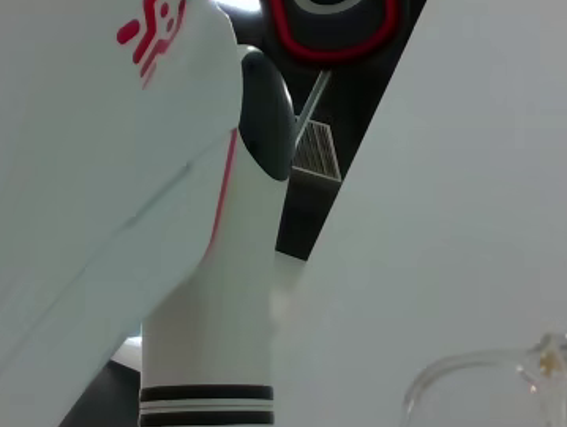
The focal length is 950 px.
Work out how far point (40, 32) is from point (457, 21). I need it in mm.
About 769 mm
Check whether the distance from the camera to point (400, 277) exceeds 600 mm. (Y/N)
Y
How far does point (248, 211) lie from the point of view of this shot? I need it in mm.
About 477 mm
